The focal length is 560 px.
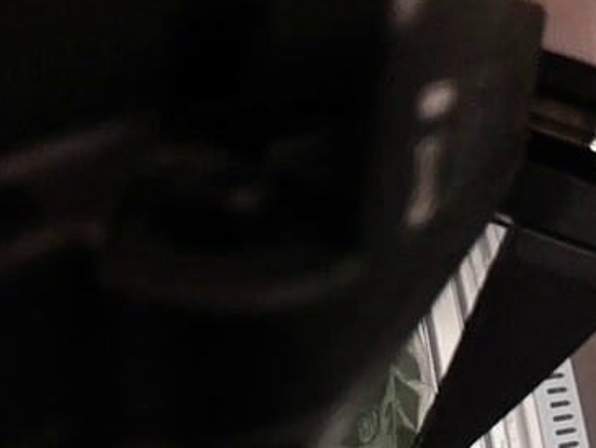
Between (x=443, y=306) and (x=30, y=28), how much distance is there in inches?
15.45

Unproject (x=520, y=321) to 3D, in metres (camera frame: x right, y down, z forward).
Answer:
(0.036, 0.016, 0.084)

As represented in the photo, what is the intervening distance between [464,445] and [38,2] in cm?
9.7

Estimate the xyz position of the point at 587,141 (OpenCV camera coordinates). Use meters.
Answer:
(0.045, -0.014, 0.080)

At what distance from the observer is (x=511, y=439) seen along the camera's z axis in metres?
0.353

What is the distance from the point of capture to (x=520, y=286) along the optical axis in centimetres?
8.2

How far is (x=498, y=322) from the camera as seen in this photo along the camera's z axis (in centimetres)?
8.5

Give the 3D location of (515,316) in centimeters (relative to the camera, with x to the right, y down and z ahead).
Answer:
(3.5, 1.5, 8.4)

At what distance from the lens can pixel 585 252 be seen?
76 millimetres

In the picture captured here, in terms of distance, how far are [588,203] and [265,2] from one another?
0.056m

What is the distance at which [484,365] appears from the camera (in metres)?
0.089

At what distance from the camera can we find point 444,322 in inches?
15.64

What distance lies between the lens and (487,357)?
88 millimetres

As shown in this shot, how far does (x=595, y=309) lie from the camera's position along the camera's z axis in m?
0.078

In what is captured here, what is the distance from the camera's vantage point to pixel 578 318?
79mm
